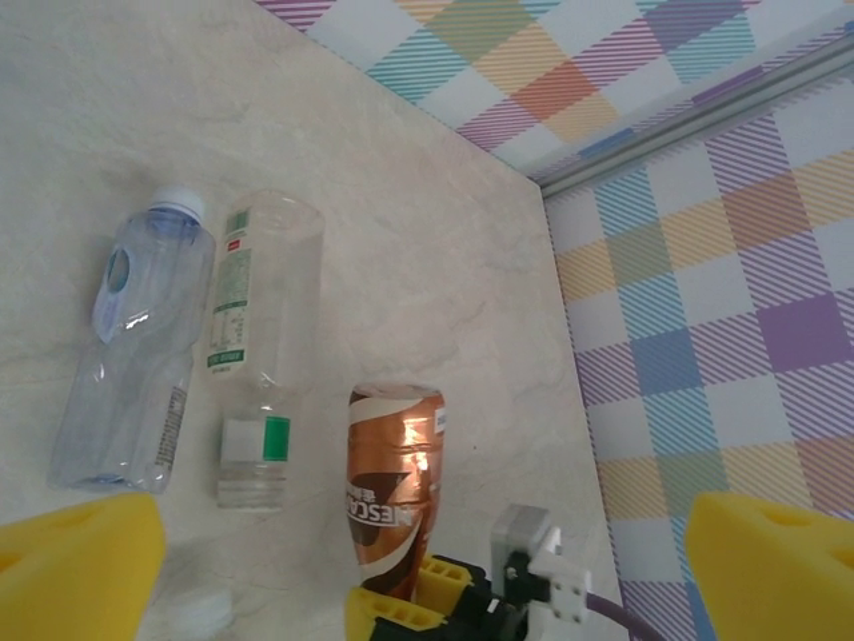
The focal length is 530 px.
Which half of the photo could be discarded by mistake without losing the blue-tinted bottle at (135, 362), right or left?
right
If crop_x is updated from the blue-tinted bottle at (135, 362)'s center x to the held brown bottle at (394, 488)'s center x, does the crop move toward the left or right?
right
